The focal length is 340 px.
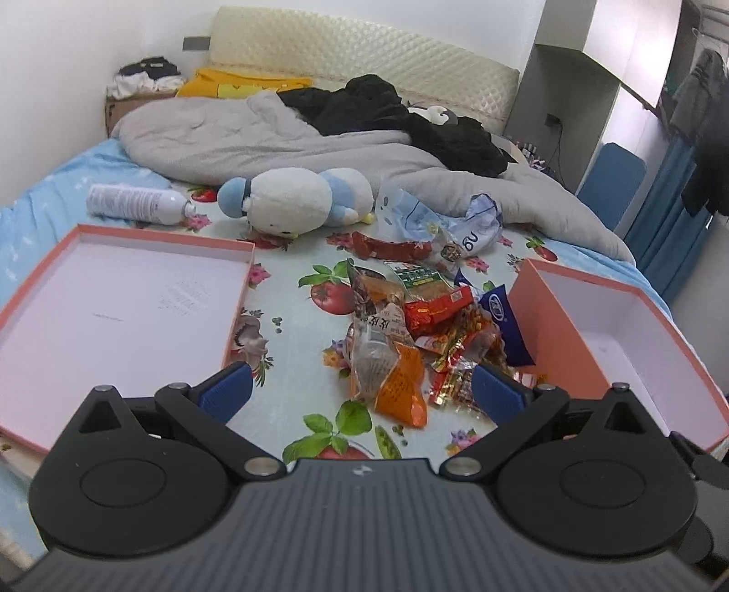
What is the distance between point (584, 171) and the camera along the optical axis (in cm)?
167.0

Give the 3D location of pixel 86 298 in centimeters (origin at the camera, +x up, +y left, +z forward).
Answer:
(-1.6, 35.7, 33.0)

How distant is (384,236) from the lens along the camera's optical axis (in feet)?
1.869

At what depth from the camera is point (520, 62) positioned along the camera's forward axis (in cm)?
166.3

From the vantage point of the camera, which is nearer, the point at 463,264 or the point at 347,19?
the point at 463,264

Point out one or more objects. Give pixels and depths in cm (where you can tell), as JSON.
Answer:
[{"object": "deeper pink box", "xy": [638, 346], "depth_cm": 47.4}, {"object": "shallow pink lid", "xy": [114, 314], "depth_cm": 33.0}, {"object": "white bottle", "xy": [137, 203], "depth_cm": 46.3}, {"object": "orange-and-clear packet", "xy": [392, 374]}, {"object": "grey quilt", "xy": [274, 137]}, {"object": "white-and-blue plush toy", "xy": [296, 201], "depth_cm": 47.4}]

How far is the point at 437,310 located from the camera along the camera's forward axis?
43.0cm

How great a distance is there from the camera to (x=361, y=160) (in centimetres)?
66.2

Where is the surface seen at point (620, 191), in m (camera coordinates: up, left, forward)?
(0.517, -1.403, 1.427)

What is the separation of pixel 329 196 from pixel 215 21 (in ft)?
5.749

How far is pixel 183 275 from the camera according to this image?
415 millimetres

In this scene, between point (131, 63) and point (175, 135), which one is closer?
point (175, 135)

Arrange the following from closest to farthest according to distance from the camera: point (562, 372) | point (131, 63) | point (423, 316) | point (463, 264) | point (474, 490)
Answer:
point (474, 490)
point (562, 372)
point (423, 316)
point (463, 264)
point (131, 63)

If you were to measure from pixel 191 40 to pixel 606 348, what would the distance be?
7.665 feet

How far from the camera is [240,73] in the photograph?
1.514 metres

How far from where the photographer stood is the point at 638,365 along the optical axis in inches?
18.28

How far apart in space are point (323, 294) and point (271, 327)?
0.096m

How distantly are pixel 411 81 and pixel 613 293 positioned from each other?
1.681 meters
